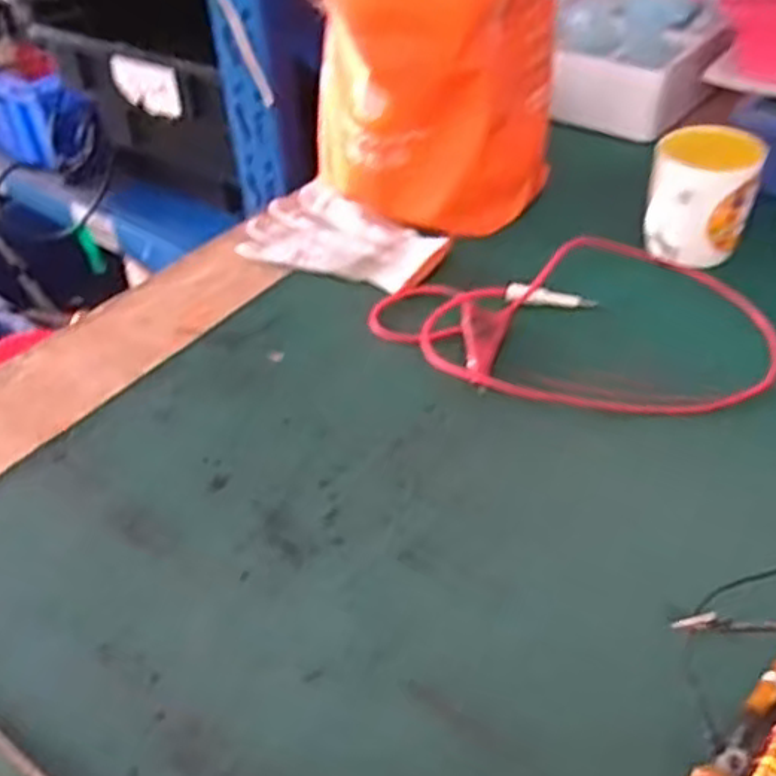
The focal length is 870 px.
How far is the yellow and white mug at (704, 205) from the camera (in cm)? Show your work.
Edge pixels: (704, 124), (704, 269)
Real size ~ 12.1 cm
Size in pixels = 269 - 124 = 145 px
Depth = focal length * real size / size in pixels = 870 * 12.1 / 145 = 72.6 cm
